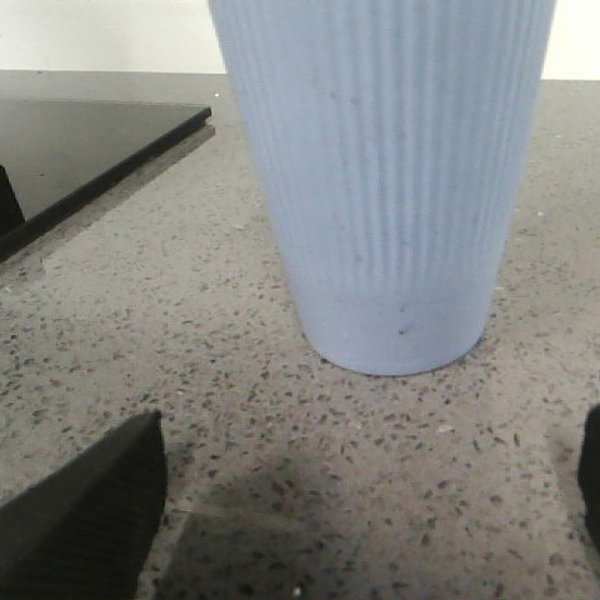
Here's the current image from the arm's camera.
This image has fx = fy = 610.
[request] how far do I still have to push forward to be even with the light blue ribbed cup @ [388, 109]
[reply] 1.9 cm ahead.
